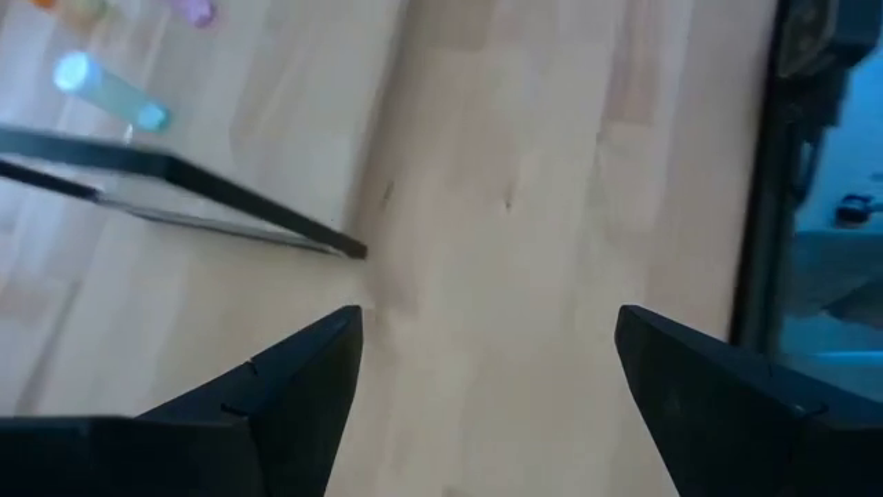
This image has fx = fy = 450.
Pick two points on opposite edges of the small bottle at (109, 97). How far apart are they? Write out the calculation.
Actual span ≈ 2.2 cm
Endpoints: (104, 109), (119, 78)
Span in pixels = √((119 - 104)² + (109 - 78)²) = 34 px
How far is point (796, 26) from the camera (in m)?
0.269
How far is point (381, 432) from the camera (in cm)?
29.3
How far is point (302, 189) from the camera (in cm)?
28.9
